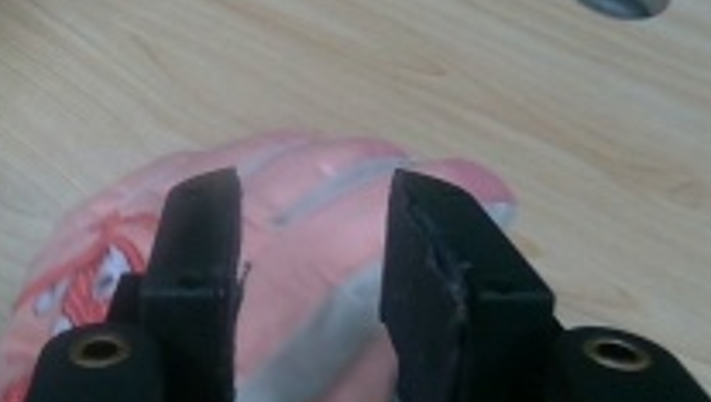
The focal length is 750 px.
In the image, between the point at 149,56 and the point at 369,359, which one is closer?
the point at 369,359

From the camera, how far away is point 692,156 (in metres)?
0.320

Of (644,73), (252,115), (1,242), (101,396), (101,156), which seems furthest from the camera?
(644,73)

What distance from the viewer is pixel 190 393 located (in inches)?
2.90

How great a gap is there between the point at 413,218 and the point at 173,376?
3.6 cm

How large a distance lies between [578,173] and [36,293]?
0.698ft

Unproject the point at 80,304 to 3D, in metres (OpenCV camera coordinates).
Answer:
(-0.064, 0.024, 0.167)

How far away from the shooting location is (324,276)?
0.162 m

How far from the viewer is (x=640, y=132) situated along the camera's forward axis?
325mm

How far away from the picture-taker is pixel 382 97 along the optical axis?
1.044 feet

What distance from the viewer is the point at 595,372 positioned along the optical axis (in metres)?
0.071

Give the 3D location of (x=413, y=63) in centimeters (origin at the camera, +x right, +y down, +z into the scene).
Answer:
(2.4, -6.0, 33.2)

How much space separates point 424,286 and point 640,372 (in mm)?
25

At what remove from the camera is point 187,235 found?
0.272 ft

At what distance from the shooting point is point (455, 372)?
0.256 ft

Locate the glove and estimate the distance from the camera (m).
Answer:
[80,259], 0.173 m

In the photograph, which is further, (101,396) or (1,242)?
(1,242)

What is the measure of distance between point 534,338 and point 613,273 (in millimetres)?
217
